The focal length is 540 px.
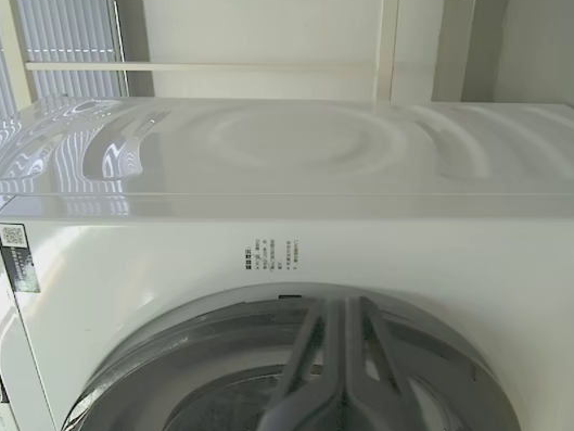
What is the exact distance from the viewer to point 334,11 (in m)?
1.143

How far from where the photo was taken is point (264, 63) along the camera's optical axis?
1164 millimetres

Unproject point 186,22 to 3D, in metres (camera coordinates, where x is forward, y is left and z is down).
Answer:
(1.140, 0.208, -0.403)

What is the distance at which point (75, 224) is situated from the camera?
412 mm

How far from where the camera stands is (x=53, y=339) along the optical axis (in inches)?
17.83

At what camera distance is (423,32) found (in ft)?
3.874

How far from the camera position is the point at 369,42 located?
117.0cm

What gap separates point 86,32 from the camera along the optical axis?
3.668ft

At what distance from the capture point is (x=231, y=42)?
1.161m

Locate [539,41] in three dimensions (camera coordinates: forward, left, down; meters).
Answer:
(0.883, -0.434, -0.297)

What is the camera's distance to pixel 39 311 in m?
0.444
